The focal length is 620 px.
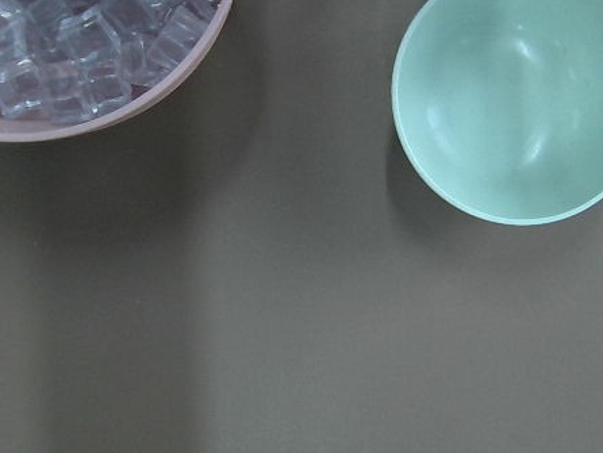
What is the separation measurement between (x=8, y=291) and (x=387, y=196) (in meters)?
0.225

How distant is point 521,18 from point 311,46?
12.0 centimetres

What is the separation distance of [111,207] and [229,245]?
0.071 metres

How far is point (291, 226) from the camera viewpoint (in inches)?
14.53

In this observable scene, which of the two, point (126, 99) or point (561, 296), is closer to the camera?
point (126, 99)

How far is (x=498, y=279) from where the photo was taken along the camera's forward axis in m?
0.369

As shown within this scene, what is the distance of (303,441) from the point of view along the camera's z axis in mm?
370

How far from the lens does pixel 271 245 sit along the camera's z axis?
1.211ft

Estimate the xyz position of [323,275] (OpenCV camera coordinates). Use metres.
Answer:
(0.013, 0.029, 0.369)

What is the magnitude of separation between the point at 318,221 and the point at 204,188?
6.9 cm

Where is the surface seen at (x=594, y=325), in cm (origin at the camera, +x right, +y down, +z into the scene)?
(17.7, 6.0, 36.9)

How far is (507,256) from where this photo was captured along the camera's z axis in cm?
36.9

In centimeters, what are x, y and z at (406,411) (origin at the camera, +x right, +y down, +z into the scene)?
(6.2, 11.0, 37.0)

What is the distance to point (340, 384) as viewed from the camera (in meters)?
0.370

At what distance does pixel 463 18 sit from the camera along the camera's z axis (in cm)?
33.5

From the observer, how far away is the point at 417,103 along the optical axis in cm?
34.3

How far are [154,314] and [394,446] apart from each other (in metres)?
0.161

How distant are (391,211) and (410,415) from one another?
0.401ft

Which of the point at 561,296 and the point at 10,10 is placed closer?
the point at 10,10

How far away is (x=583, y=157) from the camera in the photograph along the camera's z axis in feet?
1.105
